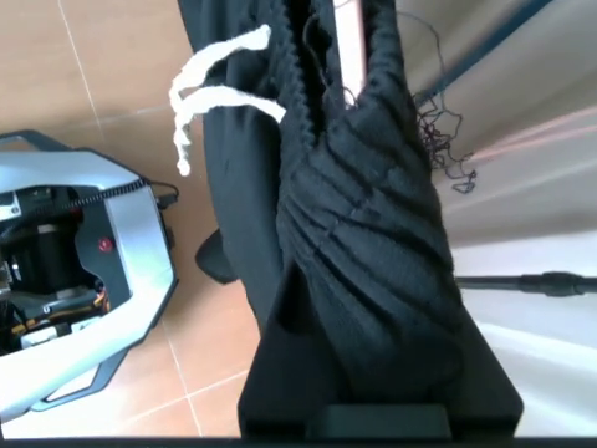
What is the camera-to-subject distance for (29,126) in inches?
44.14

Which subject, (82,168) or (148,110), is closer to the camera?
(82,168)

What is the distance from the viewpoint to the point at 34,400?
806 millimetres

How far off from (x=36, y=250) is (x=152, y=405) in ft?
1.620

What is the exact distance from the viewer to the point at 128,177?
0.913 m

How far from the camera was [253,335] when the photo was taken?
1155 mm

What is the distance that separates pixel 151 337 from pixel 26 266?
353 millimetres

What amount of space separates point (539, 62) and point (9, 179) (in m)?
1.046

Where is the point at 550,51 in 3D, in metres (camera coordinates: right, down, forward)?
(0.399, -0.273, 0.605)

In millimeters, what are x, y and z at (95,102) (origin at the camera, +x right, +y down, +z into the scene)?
(-576, -345, 1170)

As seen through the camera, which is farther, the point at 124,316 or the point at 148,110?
the point at 148,110

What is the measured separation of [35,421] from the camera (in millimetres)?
1007

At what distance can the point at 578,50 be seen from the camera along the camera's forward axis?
0.562 metres

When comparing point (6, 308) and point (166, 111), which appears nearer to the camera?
point (6, 308)

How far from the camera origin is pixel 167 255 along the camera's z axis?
0.898m

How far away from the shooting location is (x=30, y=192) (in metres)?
0.895

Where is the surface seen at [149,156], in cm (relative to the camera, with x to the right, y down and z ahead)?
(-42.7, -19.6, 118.4)

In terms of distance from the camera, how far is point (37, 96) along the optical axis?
1137mm

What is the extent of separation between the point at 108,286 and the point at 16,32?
80.8 centimetres

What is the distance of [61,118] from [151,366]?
722mm
